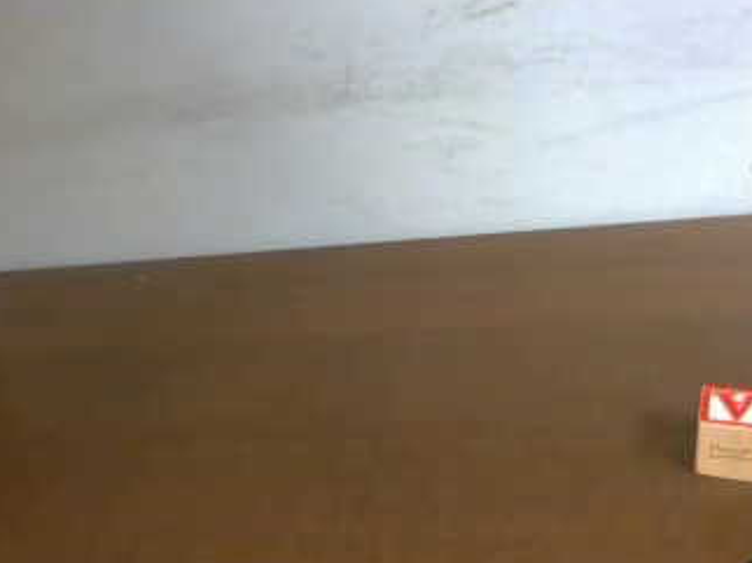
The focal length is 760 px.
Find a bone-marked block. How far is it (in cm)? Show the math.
Position in the image: (734, 409)
Endpoints: (732, 478), (739, 389)
Size in pixels = √((739 - 732)² + (478 - 389)²) = 89 px
True size ≈ 4.0 cm
Depth = focal length × true size / size in pixels = 760 × 4.0 / 89 = 34.2 cm
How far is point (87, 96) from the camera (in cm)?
62.7
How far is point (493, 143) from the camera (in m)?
0.588
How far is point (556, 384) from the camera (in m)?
0.426
